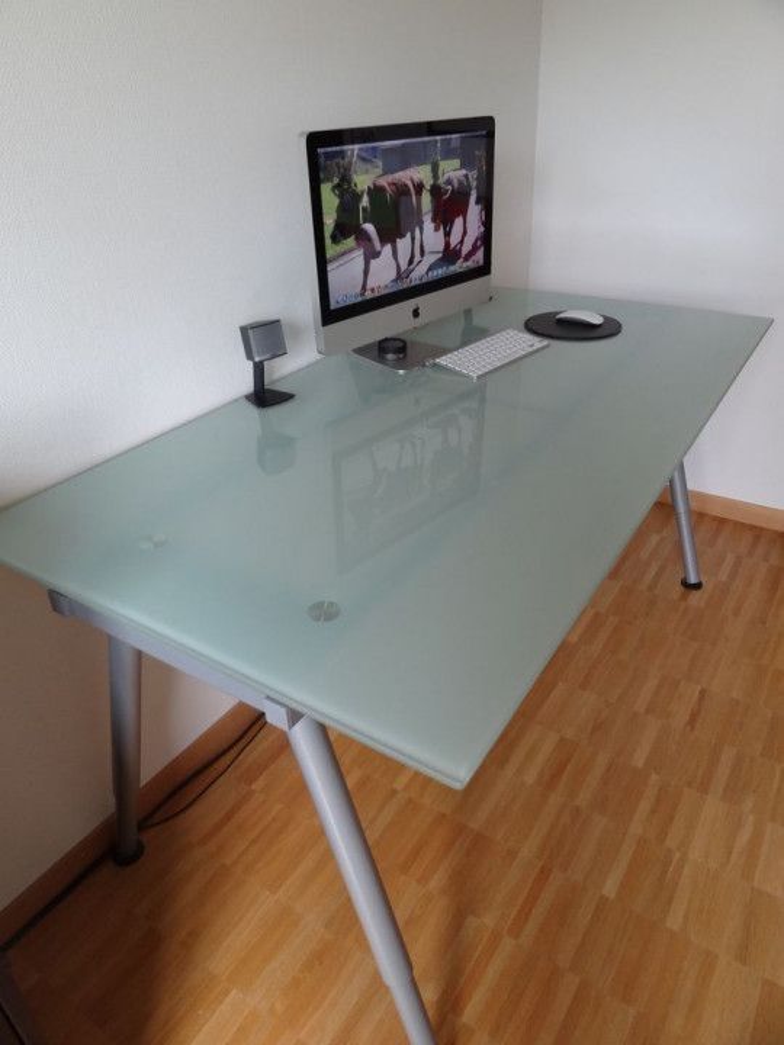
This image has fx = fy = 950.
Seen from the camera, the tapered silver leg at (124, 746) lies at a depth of 6.6 ft.
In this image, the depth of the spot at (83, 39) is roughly 5.6 ft.
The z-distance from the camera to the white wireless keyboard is 7.6 ft.
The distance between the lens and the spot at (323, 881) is 7.0 ft.
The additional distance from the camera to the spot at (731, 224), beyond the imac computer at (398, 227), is 2.3 ft.
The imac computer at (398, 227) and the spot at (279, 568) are 3.2 ft apart.
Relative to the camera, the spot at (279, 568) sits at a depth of 5.3 ft.
